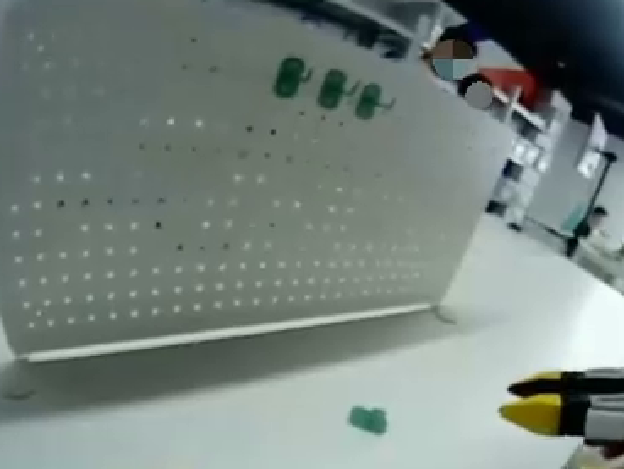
depth from camera for the spot at pixel (317, 185)
(in centimeters)
41.7 cm.

Distance from the spot at pixel (528, 48) to the spot at pixel (317, 185) (centimeters)?
435.5 cm.

What's the range from the camera to the spot at pixel (611, 353) (centimeters)?
67.6 cm.

Taking the spot at pixel (141, 127) as the closer one, how much farther is the spot at pixel (528, 48) (centimeters)?
299.3 cm.

